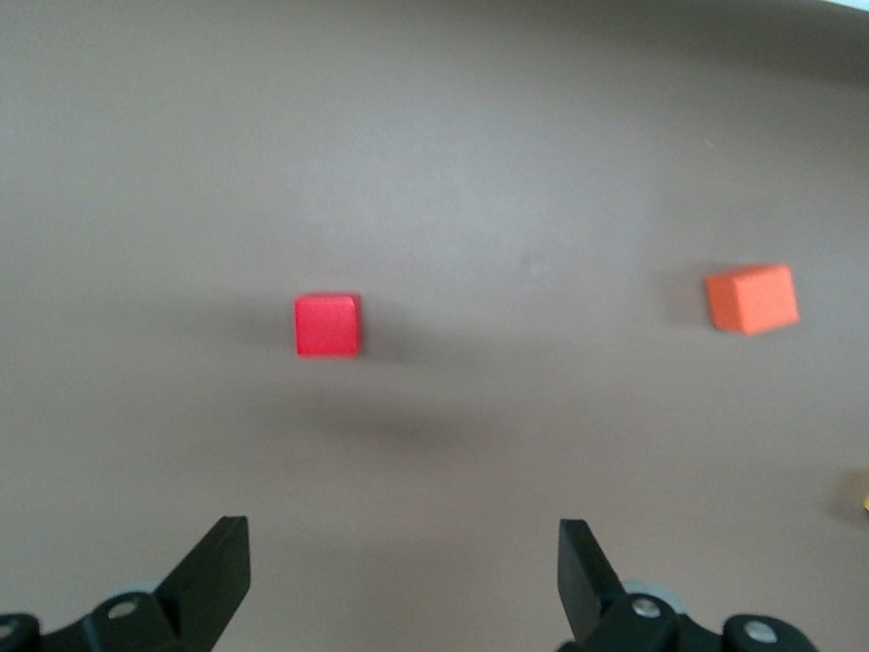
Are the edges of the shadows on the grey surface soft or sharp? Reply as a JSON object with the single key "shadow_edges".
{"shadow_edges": "soft"}
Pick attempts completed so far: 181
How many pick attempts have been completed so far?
181 pick attempts
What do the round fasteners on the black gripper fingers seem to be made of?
Metal
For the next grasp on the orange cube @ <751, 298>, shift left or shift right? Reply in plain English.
Right, I think.
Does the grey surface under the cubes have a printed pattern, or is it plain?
It is plain
